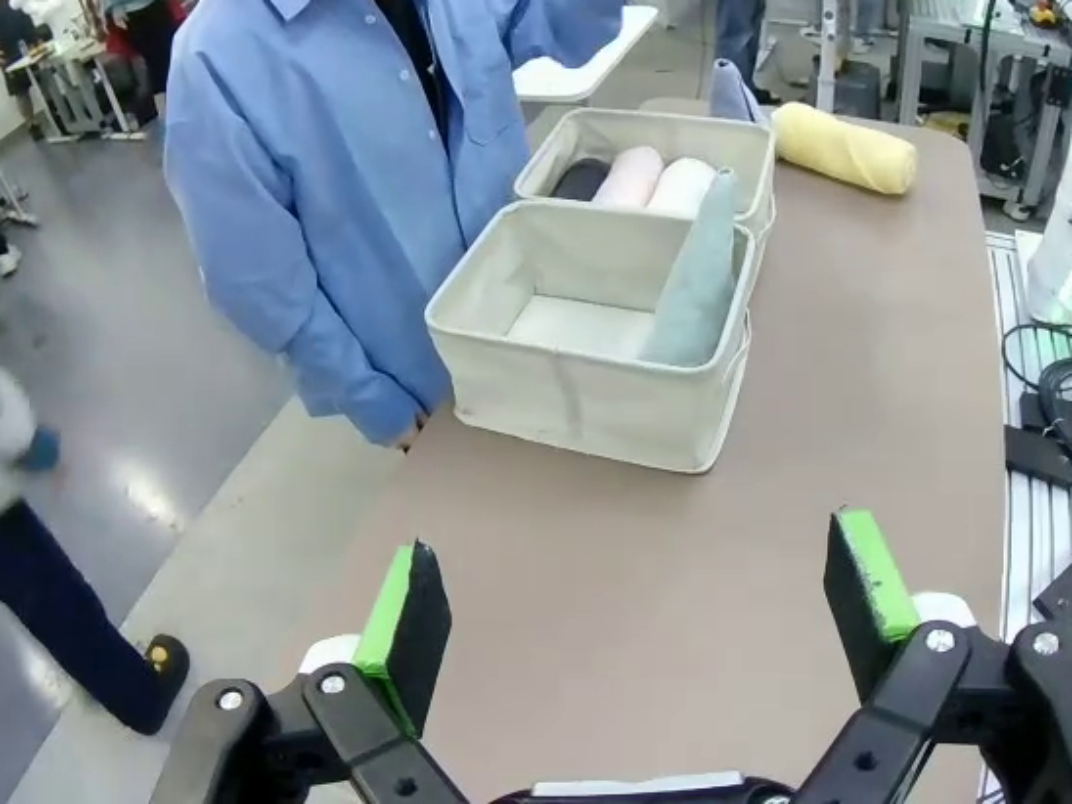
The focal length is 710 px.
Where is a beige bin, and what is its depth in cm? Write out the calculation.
Location: (542, 315)
Edge pixels: (569, 449), (607, 209)
Size in pixels = √((607 - 569)² + (449 - 209)²) = 243 px
Physical size ≈ 26.2 cm
Distance from the camera = focal length · physical size / size in pixels = 710 · 26.2 / 243 = 76.6 cm
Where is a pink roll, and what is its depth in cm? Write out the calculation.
Location: (636, 169)
Edge pixels: (611, 169), (655, 191)
Size in pixels = √((655 - 611)² + (191 - 169)²) = 49 px
Physical size ≈ 6.3 cm
Distance from the camera = focal length · physical size / size in pixels = 710 · 6.3 / 49 = 91.3 cm
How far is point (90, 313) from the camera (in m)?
2.587
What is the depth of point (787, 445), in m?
0.670
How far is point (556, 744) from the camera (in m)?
0.491
